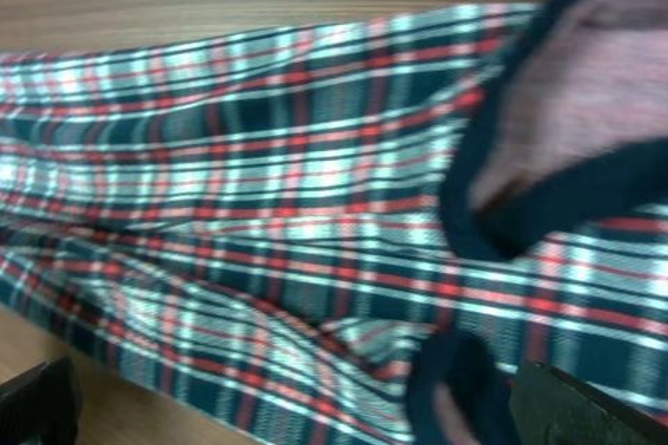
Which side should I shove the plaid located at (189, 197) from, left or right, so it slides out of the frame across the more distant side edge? left
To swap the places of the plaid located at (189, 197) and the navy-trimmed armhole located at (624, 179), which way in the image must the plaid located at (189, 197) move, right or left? right
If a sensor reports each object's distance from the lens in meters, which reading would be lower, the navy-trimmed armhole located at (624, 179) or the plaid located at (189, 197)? the navy-trimmed armhole
